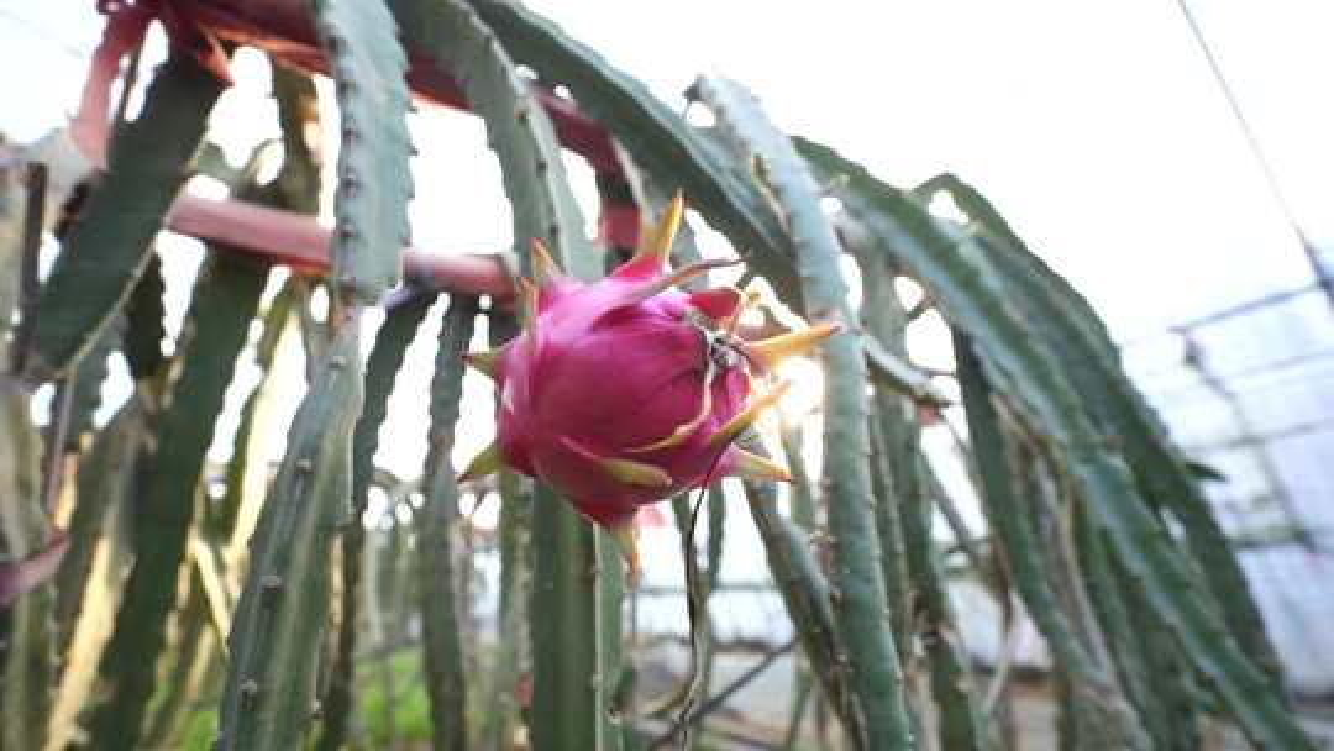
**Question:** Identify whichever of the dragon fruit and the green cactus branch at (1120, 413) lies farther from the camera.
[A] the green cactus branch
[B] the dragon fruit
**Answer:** [A]

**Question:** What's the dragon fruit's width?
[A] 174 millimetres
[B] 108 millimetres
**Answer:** [B]

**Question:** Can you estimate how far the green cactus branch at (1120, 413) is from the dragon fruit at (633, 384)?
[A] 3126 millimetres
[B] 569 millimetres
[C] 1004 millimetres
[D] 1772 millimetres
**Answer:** [B]

